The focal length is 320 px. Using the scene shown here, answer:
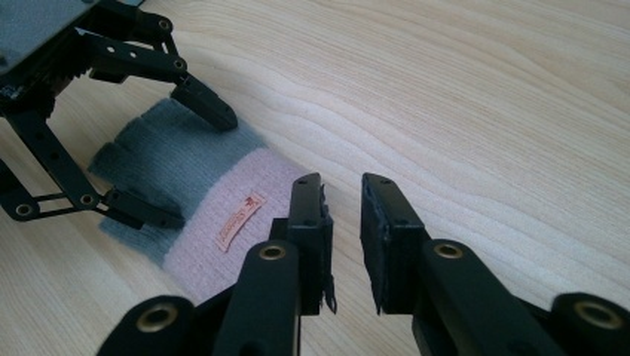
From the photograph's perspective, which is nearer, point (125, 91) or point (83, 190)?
point (83, 190)

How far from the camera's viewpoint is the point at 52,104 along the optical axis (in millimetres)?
157

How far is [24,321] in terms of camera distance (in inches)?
7.59

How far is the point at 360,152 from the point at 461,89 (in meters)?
0.08

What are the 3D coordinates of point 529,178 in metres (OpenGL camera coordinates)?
(0.122, -0.001, -0.181)

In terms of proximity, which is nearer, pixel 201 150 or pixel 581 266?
pixel 581 266

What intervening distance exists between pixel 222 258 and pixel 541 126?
0.20m

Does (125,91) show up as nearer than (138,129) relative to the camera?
No

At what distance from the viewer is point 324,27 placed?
10.15 inches

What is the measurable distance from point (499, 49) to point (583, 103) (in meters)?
0.06

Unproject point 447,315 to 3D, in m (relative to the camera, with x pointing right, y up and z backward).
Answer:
(0.024, -0.024, -0.057)

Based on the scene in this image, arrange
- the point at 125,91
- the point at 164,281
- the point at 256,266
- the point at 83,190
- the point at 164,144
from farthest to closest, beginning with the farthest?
the point at 125,91 > the point at 164,144 > the point at 164,281 > the point at 83,190 > the point at 256,266

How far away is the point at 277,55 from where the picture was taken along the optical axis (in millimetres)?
253

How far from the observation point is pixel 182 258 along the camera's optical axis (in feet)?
0.54

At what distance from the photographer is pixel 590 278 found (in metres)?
0.16

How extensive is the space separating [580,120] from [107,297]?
0.984 ft

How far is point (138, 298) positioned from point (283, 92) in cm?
16.2

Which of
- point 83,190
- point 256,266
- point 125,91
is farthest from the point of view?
point 125,91

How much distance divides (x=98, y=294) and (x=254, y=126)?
142mm

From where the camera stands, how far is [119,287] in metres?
0.19

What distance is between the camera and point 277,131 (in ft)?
0.73

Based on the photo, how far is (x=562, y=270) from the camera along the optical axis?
0.523 feet

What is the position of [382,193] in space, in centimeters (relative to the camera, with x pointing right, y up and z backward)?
(1.9, -0.4, -9.0)
